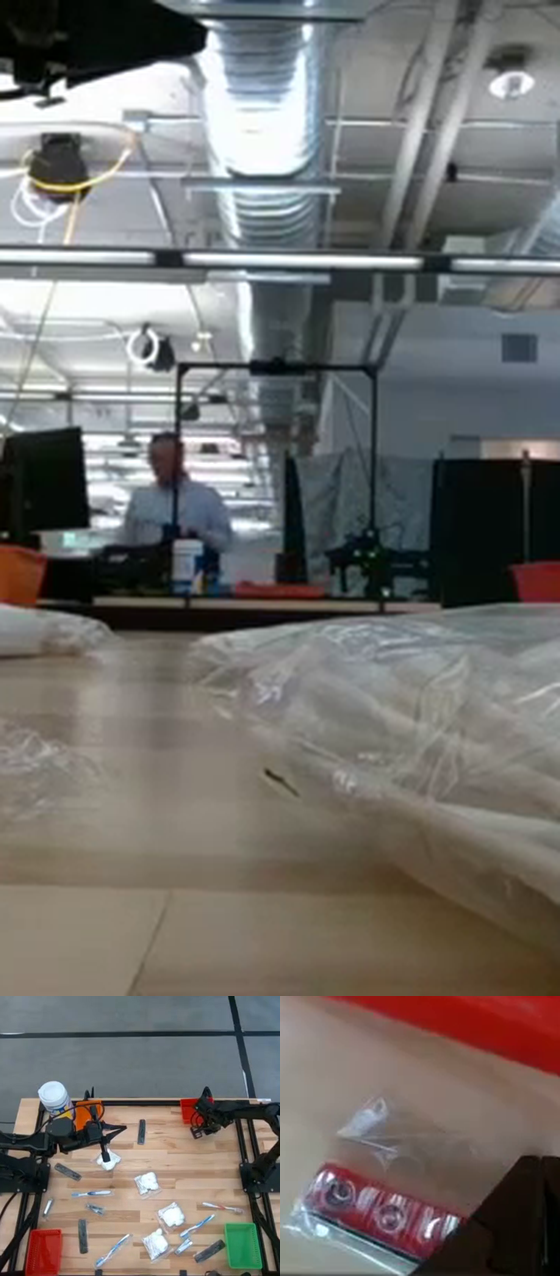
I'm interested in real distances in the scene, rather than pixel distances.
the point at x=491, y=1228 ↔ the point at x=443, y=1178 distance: 3 centimeters
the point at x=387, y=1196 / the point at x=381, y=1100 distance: 2 centimeters
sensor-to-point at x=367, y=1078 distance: 10 centimeters
